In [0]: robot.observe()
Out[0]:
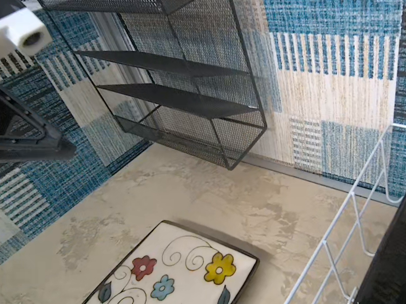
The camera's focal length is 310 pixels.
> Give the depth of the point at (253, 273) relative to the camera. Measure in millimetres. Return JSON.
{"estimate_mm": 429}
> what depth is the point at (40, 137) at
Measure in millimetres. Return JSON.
{"estimate_mm": 328}
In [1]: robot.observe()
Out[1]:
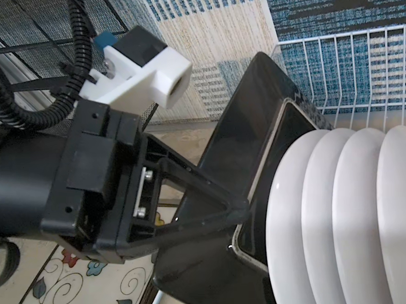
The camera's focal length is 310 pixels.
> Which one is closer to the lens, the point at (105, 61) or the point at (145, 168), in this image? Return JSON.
{"estimate": "point at (145, 168)"}
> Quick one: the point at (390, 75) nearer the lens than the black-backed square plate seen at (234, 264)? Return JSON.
{"estimate": false}
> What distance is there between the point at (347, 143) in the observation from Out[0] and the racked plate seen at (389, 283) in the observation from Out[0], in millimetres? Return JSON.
{"estimate_mm": 379}
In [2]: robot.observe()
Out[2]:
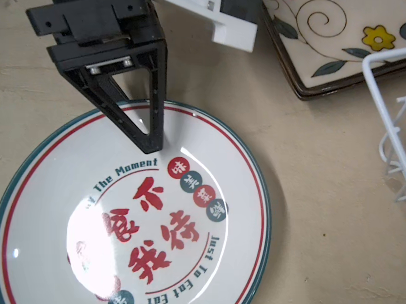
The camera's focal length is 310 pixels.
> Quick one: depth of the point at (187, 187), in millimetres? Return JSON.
{"estimate_mm": 280}
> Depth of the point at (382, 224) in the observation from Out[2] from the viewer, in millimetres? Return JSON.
{"estimate_mm": 247}
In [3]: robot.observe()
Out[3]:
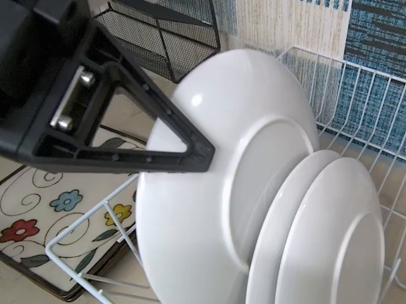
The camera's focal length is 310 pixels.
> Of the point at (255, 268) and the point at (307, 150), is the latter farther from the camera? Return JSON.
{"estimate": true}
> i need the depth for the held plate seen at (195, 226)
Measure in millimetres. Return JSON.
{"estimate_mm": 197}
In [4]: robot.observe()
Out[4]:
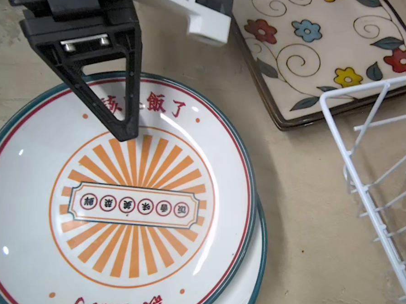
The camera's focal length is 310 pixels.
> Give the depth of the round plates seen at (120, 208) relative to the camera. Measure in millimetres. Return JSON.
{"estimate_mm": 299}
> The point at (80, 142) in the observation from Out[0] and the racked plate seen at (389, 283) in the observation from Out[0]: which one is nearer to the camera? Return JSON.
{"estimate": "racked plate seen at (389, 283) in the observation from Out[0]"}
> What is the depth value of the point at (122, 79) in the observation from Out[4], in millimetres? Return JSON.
{"estimate_mm": 301}
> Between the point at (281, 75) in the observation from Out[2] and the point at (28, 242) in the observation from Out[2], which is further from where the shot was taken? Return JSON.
{"estimate": "point at (281, 75) in the observation from Out[2]"}
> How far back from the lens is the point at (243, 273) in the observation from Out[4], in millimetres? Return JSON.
{"estimate_mm": 255}
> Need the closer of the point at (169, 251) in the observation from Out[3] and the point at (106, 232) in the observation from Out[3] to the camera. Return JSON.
{"estimate": "point at (169, 251) in the observation from Out[3]"}
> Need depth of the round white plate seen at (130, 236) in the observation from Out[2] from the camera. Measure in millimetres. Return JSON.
{"estimate_mm": 272}
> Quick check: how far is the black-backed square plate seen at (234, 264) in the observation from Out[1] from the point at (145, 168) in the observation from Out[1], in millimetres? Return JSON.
{"estimate_mm": 82}
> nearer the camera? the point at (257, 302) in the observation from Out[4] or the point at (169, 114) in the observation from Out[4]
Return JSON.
{"estimate": "point at (257, 302) in the observation from Out[4]"}
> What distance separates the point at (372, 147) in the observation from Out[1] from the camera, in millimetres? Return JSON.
{"estimate_mm": 214}
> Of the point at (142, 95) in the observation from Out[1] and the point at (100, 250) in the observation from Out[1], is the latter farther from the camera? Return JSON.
{"estimate": false}
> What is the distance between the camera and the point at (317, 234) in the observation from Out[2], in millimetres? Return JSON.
{"estimate_mm": 254}
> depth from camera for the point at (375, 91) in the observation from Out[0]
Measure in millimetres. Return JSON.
{"estimate_mm": 435}
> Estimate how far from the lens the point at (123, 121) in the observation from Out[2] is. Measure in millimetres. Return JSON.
{"estimate_mm": 260}
